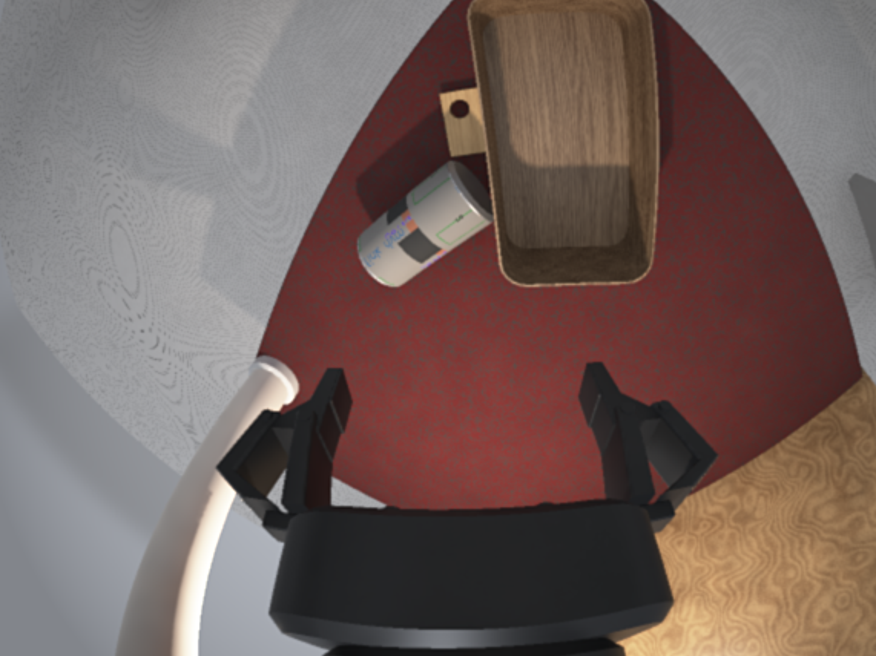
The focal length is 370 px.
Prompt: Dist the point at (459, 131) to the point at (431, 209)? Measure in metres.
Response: 0.08

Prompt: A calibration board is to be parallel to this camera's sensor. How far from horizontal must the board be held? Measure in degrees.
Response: 37

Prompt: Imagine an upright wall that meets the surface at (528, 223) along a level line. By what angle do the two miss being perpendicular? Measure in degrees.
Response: 0

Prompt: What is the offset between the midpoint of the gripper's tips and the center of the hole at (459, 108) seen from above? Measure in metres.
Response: 0.10

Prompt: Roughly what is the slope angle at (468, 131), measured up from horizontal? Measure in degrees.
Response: 0

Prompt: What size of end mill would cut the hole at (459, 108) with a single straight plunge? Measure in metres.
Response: 0.02

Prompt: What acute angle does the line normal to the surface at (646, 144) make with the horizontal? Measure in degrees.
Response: 0

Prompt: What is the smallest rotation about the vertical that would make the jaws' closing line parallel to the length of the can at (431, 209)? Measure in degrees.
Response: 37

